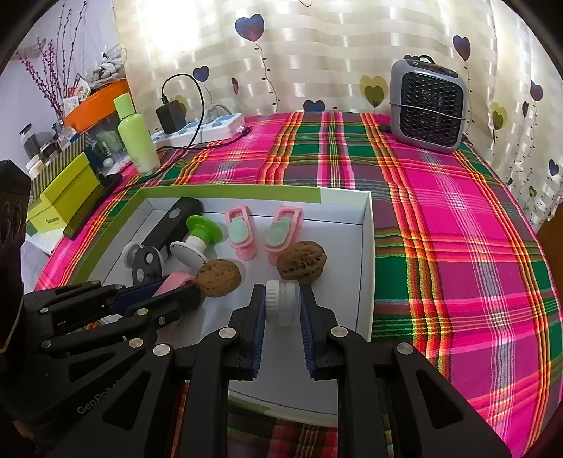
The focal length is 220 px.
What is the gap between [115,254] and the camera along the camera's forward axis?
0.597ft

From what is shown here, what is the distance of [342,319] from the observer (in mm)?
123

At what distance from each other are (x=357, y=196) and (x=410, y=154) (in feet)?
0.564

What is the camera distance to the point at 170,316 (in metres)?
0.108

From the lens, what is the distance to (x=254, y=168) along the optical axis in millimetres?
250

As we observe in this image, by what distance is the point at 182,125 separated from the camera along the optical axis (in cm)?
38.5

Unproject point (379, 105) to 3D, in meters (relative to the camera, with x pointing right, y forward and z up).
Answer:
(0.213, 0.366, 0.280)

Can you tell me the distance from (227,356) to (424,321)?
119mm

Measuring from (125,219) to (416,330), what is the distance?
281 mm

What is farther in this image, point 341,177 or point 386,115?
point 386,115

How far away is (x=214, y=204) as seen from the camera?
19.4 cm

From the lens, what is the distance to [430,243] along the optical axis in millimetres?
147

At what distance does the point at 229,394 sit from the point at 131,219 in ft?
0.668

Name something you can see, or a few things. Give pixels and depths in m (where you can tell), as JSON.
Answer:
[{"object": "white ribbed cap", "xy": [283, 303], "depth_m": 0.107}, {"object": "white box", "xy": [365, 246]}, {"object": "yellow-green carton", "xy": [67, 197]}]

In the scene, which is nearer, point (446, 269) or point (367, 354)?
point (367, 354)

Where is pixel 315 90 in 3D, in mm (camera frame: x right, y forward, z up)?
(74, 374, 304)

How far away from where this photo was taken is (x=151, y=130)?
0.482 metres

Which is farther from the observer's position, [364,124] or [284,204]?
[364,124]
